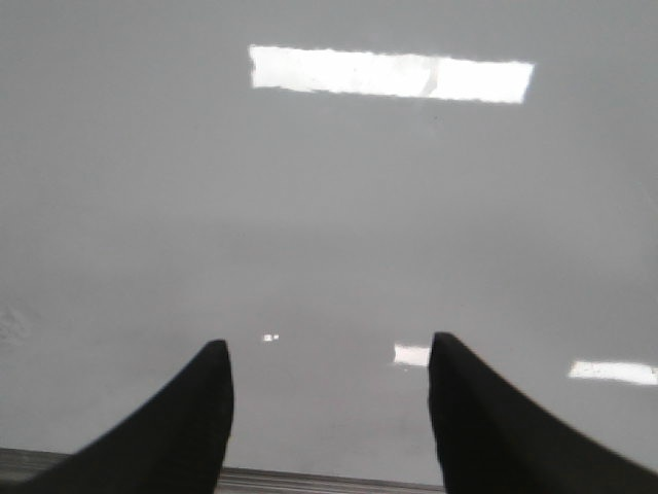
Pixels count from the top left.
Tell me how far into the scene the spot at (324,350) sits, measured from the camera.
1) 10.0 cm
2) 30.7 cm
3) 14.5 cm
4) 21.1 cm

2)

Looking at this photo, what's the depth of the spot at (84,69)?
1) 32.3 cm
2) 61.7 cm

1)

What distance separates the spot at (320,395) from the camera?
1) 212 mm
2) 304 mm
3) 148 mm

2)

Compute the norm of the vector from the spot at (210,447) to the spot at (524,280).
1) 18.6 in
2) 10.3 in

2)

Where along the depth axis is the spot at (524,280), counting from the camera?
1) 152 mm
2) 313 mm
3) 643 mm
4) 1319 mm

2)

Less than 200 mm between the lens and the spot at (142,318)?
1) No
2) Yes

1)

